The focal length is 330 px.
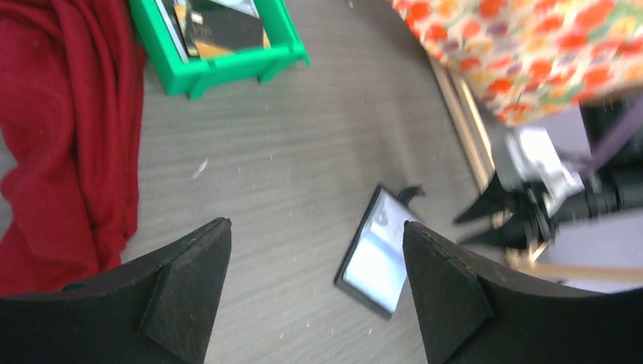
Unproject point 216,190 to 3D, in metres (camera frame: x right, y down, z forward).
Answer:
(-0.113, 0.007, 0.353)

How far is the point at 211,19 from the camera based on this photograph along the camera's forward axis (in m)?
0.351

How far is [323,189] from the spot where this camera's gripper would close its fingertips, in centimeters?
27.8

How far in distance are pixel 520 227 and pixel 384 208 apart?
188 millimetres

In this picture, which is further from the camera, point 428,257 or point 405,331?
point 405,331

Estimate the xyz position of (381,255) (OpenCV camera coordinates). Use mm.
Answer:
(84, 100, 460)

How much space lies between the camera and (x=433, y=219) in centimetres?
53.3

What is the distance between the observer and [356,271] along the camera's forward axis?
1.420 ft

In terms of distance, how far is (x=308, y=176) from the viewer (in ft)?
1.373

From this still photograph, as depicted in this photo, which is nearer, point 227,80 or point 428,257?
point 428,257

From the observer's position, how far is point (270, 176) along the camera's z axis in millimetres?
390

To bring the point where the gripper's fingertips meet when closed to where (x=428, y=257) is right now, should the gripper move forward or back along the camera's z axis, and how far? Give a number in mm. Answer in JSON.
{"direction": "back", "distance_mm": 38}

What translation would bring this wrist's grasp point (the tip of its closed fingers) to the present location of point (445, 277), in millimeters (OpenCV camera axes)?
(39, 10, -53)

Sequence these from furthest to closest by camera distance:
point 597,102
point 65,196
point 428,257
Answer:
point 597,102 → point 65,196 → point 428,257

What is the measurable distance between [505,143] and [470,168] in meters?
0.338

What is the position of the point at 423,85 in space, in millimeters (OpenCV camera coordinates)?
(180, -174, 576)

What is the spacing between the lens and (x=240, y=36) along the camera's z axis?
1.194ft

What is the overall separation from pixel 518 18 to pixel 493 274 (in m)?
0.474

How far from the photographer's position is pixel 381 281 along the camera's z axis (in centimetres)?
45.4

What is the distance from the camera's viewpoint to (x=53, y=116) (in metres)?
0.246

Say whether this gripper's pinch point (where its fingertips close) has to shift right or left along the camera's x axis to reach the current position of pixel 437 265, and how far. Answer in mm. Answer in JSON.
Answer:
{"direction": "right", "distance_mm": 39}

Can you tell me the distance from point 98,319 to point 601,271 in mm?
660

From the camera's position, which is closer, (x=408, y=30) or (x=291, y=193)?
(x=291, y=193)

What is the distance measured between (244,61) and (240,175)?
0.401ft

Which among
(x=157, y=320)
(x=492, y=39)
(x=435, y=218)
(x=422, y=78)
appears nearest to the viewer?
(x=157, y=320)

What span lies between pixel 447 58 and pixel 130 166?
0.466m

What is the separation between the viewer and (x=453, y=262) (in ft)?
0.301
